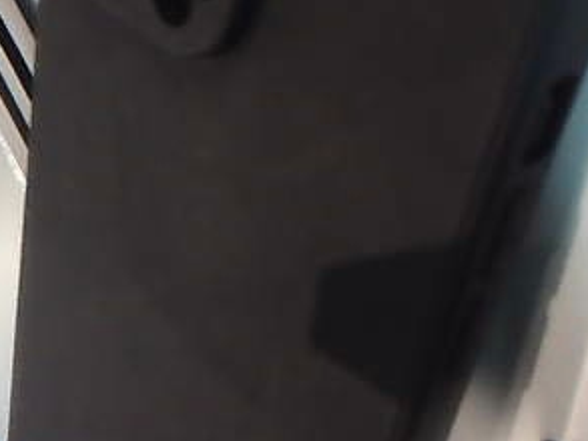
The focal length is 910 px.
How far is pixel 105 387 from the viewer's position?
15.1 centimetres

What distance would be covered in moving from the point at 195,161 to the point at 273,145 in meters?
0.015

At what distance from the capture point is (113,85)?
0.407 feet

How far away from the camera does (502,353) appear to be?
108 mm

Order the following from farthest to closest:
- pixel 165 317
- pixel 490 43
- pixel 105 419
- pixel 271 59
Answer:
pixel 105 419
pixel 165 317
pixel 271 59
pixel 490 43

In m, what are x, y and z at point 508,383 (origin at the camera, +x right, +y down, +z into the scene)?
(0.025, 0.019, 0.109)

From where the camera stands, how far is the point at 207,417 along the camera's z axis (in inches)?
5.16

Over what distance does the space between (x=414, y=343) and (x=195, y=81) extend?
4.1 centimetres

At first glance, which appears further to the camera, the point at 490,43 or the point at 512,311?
the point at 512,311

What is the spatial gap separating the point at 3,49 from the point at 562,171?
0.436 feet

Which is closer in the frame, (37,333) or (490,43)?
(490,43)

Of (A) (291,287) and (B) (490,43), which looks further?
(A) (291,287)

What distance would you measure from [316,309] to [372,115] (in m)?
0.027

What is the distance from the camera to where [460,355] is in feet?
0.320

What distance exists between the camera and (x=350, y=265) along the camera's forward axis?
0.101m

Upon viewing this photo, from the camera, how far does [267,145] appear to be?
0.105 m

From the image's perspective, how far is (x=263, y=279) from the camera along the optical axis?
0.113 metres

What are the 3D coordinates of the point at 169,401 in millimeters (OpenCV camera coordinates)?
(-18, 26, 138)

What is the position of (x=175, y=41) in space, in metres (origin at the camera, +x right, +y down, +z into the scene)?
(-0.014, -0.022, 0.109)

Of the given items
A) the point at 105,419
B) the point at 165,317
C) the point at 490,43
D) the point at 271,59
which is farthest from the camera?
the point at 105,419

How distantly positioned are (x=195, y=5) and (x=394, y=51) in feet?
0.097

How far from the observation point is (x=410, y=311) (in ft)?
0.318

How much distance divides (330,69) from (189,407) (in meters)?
0.061
